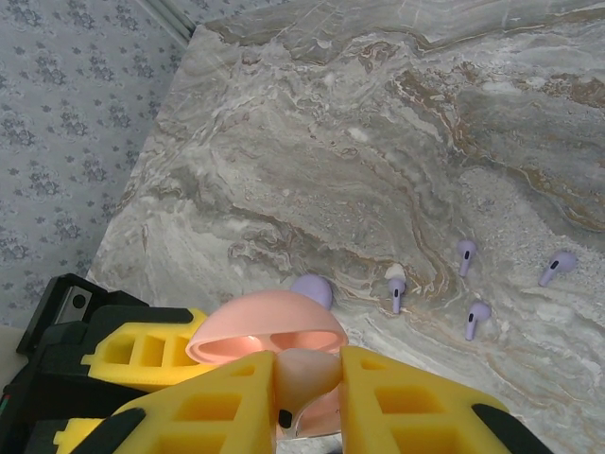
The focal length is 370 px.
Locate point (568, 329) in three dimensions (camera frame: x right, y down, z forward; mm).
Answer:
(206, 79, 284)

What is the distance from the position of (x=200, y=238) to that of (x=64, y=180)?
1.045 feet

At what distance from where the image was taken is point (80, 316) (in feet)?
0.517

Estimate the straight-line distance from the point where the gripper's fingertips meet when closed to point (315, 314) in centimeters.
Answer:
1.7

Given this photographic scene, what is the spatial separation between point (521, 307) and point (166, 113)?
64.2 centimetres

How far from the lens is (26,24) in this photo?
57.4cm

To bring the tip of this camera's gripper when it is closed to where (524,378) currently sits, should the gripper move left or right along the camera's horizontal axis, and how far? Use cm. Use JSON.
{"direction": "right", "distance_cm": 17.2}

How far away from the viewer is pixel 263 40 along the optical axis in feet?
2.013

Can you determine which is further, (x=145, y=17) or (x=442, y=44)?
(x=145, y=17)

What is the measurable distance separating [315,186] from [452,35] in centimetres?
24.0

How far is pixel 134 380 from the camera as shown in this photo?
0.405 ft

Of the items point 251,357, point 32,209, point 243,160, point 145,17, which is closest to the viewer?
point 251,357

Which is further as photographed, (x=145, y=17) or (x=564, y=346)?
(x=145, y=17)

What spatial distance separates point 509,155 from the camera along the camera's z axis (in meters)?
0.352

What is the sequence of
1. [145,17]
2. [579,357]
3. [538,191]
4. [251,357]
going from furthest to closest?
[145,17] > [538,191] > [579,357] > [251,357]

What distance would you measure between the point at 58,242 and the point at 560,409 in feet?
2.427

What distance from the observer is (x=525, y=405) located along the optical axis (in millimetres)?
281

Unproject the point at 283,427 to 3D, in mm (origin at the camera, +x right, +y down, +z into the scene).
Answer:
(-5, 49, 90)

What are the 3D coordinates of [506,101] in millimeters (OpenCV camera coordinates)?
(205, -127, 371)

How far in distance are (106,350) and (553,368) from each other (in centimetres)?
30.8

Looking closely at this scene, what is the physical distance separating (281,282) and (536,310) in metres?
0.253

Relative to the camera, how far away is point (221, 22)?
27.61 inches

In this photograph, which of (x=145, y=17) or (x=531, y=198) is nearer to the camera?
(x=531, y=198)

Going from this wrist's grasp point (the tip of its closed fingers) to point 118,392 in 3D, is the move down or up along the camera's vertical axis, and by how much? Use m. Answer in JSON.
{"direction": "down", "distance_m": 0.032}

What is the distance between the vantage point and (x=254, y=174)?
51.3 centimetres

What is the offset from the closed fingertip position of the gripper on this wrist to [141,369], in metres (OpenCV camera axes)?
(-0.056, 0.013, 0.031)

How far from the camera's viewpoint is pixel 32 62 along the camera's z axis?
0.585m
